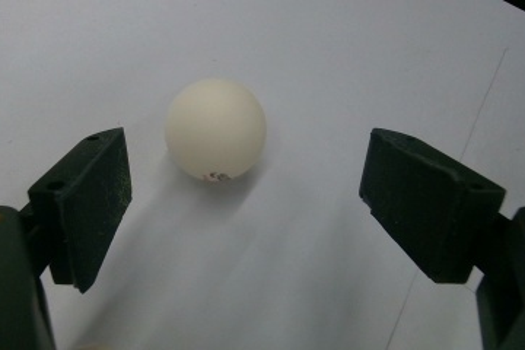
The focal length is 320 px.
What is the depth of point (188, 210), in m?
0.130
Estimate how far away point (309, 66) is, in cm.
18.2
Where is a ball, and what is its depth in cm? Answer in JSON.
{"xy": [216, 129], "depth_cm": 10.7}
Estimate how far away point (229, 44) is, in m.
0.179
